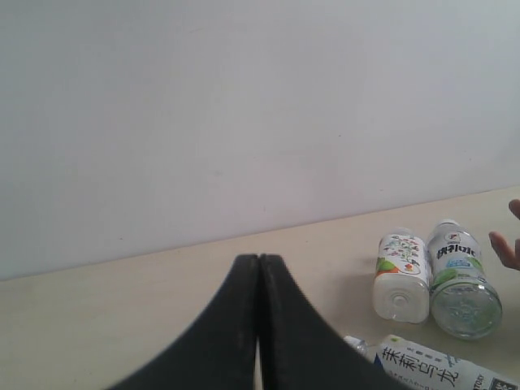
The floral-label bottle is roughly 63 millimeters across.
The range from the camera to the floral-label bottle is 471 millimeters.
